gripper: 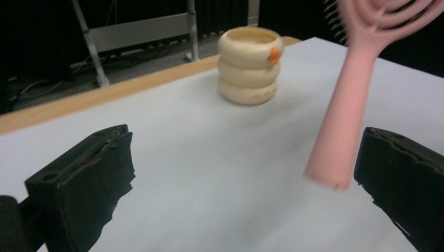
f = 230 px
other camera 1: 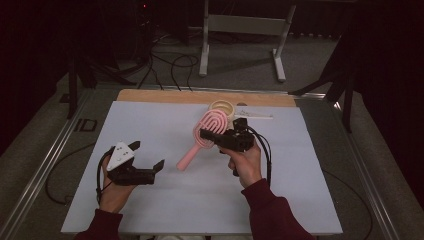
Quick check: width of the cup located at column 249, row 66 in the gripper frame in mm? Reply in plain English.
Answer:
Approximately 97 mm.
